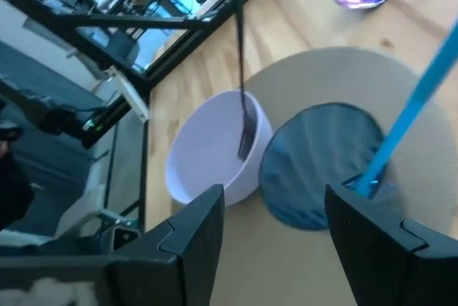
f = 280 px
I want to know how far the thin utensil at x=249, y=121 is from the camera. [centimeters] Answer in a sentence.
From where the picture was taken, the thin utensil at x=249, y=121 is about 35.3 centimeters away.
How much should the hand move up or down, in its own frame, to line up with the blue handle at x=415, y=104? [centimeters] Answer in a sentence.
In tool coordinates, the vertical delta from the gripper's pointing axis to the blue handle at x=415, y=104 is 3.5 centimeters up.
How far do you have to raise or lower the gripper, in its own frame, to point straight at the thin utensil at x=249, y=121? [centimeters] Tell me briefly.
You'd move 3.4 centimeters down.
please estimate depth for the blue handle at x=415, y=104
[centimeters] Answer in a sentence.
In this image, the depth of the blue handle at x=415, y=104 is roughly 10.4 centimeters.
